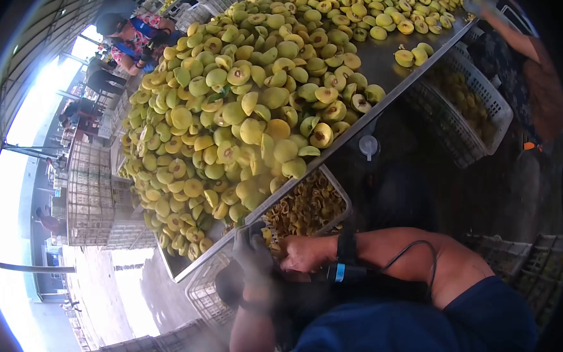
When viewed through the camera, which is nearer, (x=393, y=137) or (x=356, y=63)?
(x=356, y=63)

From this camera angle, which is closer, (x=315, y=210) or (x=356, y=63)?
(x=356, y=63)

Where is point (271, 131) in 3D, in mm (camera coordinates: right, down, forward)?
(-23, -106, 461)

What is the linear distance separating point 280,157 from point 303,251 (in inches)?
8.23

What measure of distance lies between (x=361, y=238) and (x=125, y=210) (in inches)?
45.40

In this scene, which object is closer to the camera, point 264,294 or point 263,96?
point 264,294

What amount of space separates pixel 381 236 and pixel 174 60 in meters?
0.756

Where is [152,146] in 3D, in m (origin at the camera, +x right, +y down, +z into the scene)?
(-0.405, -0.101, 0.521)

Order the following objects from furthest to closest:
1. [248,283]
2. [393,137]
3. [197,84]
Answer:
[393,137] > [197,84] > [248,283]

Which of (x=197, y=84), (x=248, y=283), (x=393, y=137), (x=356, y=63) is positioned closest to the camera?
(x=248, y=283)

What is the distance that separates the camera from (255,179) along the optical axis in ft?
1.727

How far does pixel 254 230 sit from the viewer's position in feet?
1.243

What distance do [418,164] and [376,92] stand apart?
48.7 centimetres

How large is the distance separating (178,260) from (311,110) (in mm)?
672

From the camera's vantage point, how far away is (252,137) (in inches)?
17.74

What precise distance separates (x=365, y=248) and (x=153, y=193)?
2.080ft

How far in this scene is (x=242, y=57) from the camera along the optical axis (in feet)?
1.555

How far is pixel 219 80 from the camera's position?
0.435 meters

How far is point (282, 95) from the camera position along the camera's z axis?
1.446 ft

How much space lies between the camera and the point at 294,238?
0.367m

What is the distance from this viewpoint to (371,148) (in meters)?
0.606

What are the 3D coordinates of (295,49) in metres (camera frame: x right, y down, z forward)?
(0.038, -0.344, 0.452)

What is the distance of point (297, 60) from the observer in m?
0.462
